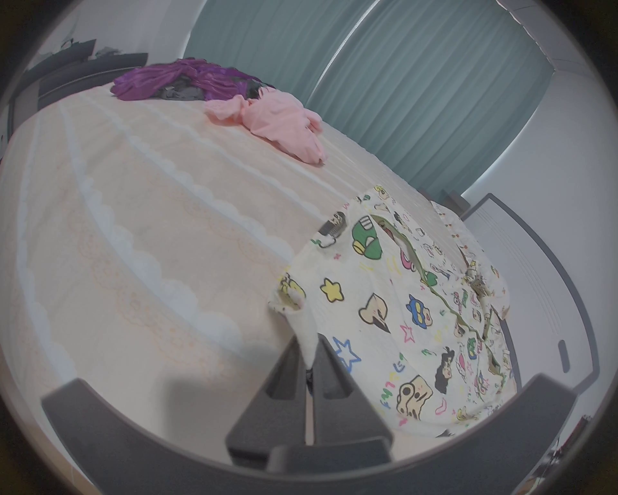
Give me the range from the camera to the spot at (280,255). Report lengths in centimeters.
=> I'd say 12.9 cm.
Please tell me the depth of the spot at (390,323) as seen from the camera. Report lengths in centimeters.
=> The depth is 13.7 cm.
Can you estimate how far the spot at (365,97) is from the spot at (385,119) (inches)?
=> approx 9.3 in
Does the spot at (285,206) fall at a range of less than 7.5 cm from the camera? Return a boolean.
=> false
